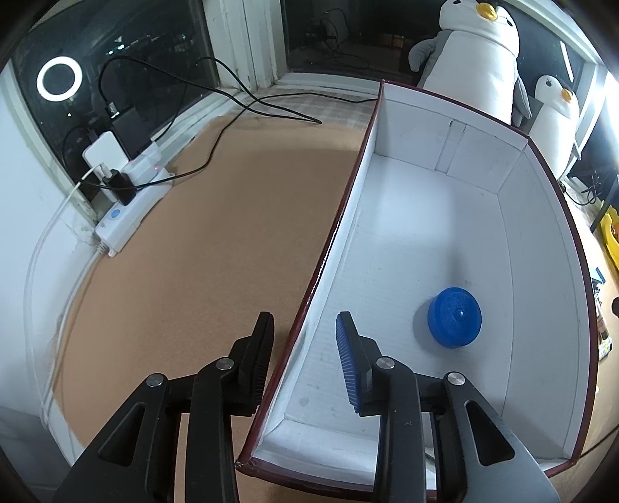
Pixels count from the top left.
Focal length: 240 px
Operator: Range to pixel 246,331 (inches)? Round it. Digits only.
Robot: 7
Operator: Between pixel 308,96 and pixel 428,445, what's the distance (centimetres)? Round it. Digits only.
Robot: 53
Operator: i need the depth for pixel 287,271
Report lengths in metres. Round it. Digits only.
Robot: 0.20
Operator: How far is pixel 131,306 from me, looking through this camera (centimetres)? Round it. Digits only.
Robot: 19
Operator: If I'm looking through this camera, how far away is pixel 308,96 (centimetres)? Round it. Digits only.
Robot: 38
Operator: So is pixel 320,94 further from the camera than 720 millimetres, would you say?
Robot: No
